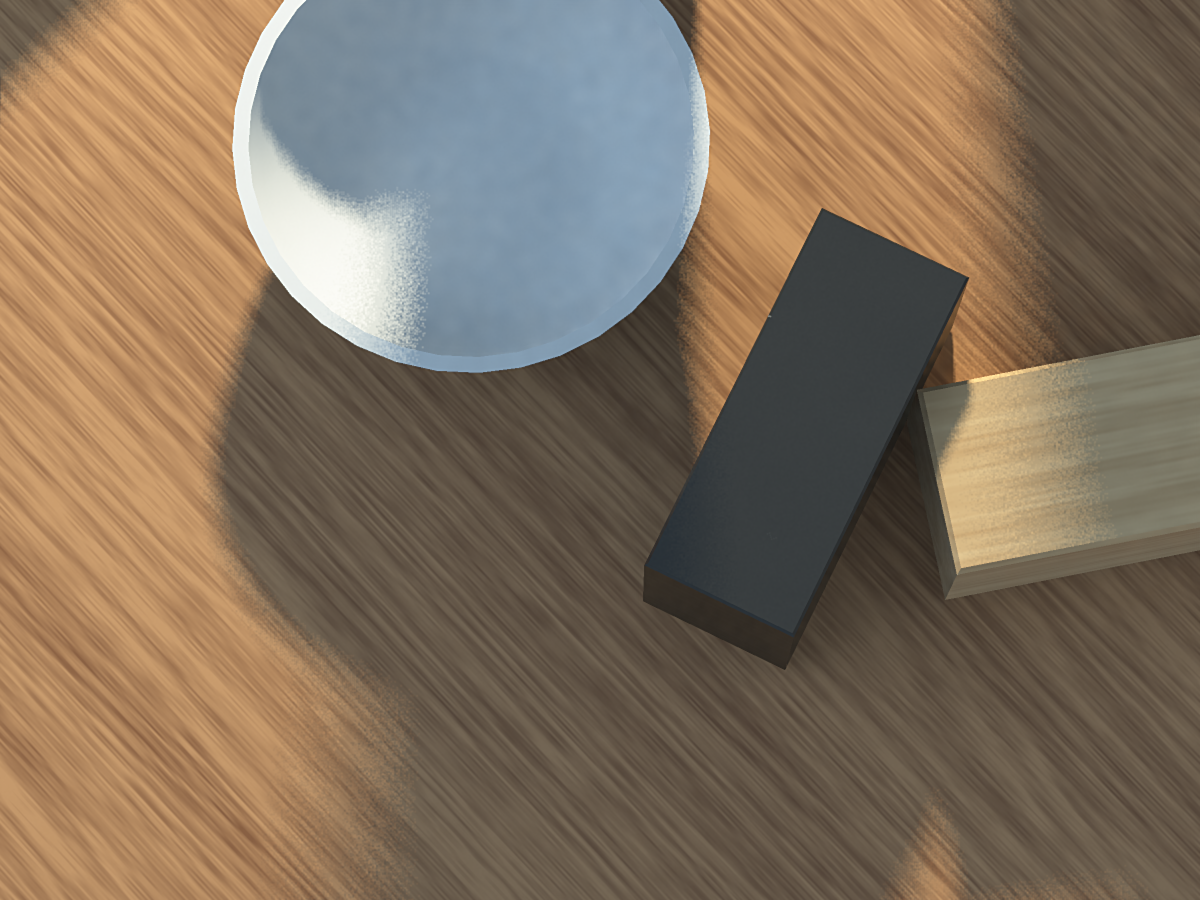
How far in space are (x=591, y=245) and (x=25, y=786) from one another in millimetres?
149

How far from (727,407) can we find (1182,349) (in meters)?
0.087

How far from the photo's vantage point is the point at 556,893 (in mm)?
770

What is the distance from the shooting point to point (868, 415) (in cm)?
74.6

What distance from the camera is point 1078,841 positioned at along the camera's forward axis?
0.771 m

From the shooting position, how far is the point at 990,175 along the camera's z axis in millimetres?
798

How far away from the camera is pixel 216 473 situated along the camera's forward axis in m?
0.786

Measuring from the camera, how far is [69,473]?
2.581 ft

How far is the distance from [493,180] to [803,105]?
6.3 centimetres

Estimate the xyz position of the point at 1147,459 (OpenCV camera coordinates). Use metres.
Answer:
(0.101, 0.002, 0.756)

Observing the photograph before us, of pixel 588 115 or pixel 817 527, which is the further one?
pixel 588 115

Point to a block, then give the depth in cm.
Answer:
(802, 438), 74.6 cm

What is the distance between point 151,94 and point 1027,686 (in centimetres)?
20.6

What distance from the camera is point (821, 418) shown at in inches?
29.38

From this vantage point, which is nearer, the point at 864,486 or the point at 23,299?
the point at 864,486

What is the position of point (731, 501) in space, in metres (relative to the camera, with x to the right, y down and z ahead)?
(0.024, 0.009, 0.743)

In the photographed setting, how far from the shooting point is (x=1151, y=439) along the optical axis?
0.756m
